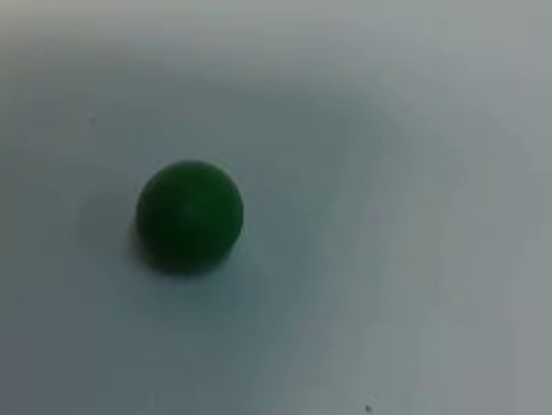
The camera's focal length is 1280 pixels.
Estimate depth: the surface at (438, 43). 65.4 centimetres
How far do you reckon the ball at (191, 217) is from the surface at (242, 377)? 6.7 centimetres
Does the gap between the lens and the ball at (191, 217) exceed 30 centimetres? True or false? True
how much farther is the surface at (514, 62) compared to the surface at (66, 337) 14.0 centimetres
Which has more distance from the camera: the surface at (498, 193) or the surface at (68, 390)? The surface at (498, 193)
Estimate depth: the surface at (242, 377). 50.4 centimetres
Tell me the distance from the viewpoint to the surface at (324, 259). 54.9 centimetres
